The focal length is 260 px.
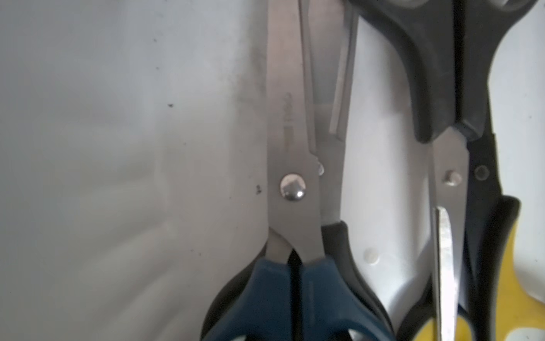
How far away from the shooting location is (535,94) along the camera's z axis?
0.248 feet

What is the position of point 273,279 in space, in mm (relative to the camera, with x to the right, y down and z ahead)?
(1, 28, 72)

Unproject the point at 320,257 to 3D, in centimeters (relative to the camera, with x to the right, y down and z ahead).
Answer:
(1.4, 2.3, 7.3)

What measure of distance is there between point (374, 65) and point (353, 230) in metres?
0.05

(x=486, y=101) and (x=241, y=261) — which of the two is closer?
(x=486, y=101)

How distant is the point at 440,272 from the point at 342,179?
0.145 ft

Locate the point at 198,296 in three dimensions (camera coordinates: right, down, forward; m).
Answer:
(-0.025, 0.041, 0.093)

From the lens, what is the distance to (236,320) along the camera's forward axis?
0.235 ft

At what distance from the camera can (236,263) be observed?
9.0cm

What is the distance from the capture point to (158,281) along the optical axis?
9.4 cm

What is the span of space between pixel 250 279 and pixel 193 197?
0.105 ft

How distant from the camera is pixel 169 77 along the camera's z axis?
8.5 cm

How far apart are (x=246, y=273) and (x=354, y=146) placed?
0.05m

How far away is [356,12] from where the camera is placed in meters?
0.08

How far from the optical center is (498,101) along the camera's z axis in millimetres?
77

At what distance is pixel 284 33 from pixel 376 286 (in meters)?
0.08

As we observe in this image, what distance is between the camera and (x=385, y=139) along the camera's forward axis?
82mm

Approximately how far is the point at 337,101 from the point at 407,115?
24 millimetres

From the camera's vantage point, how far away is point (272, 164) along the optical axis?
7.3 centimetres
